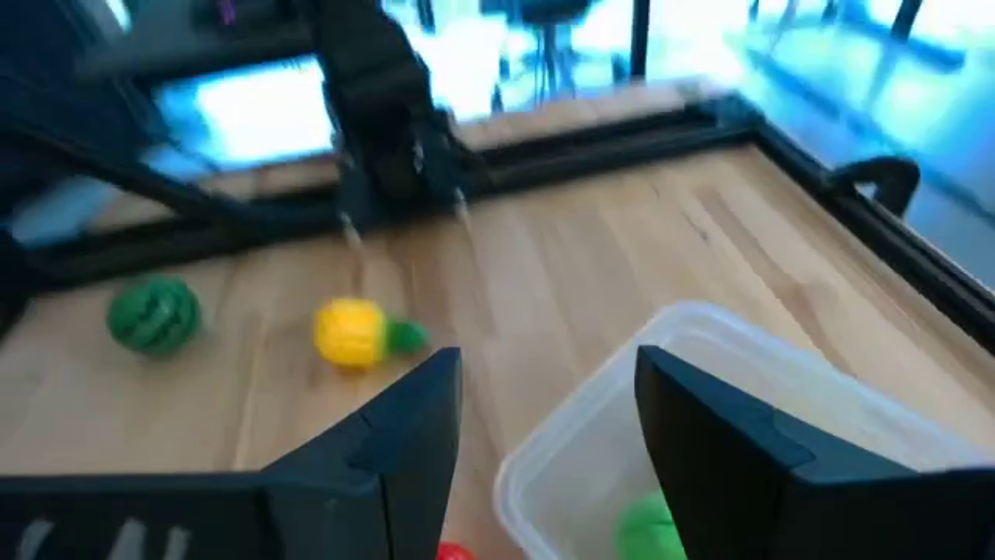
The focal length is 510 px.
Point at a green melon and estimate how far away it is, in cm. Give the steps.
Location: (154, 313)
Edges: (125, 287), (183, 345)
Size in pixels = √((183 − 125)² + (345 − 287)²) = 82 px
True size ≈ 5.8 cm
Distance = focal length × true size / size in pixels = 510 × 5.8 / 82 = 36.1 cm
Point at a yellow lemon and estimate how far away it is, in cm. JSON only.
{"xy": [355, 333], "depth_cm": 34.6}
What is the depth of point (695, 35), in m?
3.02
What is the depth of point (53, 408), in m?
0.37
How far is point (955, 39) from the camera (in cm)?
254.4
